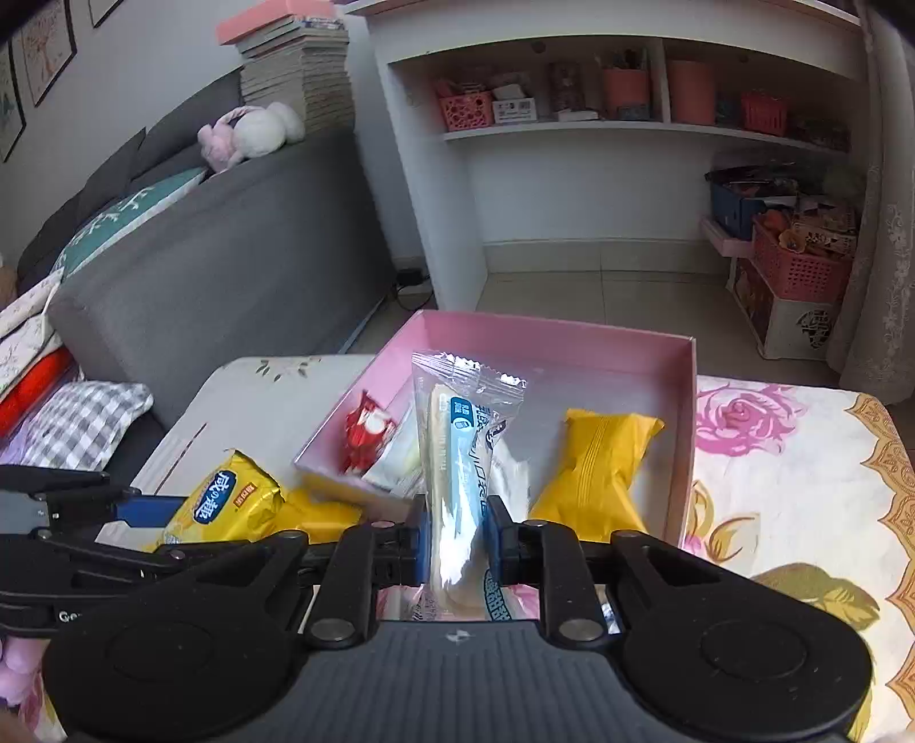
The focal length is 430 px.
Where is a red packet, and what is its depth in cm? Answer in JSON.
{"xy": [366, 437], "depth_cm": 27.7}
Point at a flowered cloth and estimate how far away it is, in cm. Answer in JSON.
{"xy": [801, 457], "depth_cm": 24.0}
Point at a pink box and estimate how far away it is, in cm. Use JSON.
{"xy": [629, 342], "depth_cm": 32.1}
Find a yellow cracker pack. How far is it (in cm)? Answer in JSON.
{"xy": [228, 503], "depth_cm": 18.1}
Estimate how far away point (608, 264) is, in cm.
108.3
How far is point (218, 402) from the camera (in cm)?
43.3
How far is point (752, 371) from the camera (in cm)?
72.9
